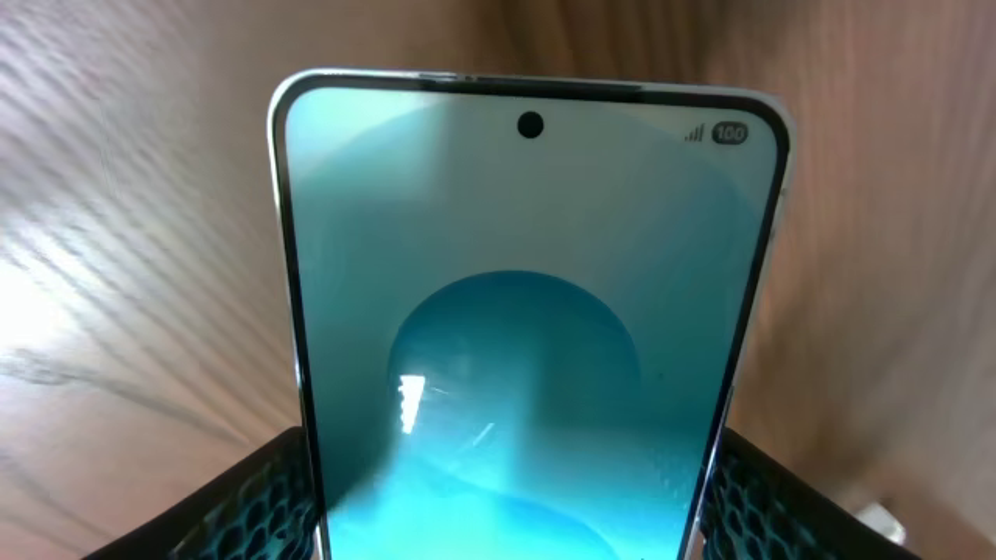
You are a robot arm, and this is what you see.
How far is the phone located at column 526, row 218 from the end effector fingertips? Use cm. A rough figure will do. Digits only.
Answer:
5
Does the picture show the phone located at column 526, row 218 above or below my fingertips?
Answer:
above
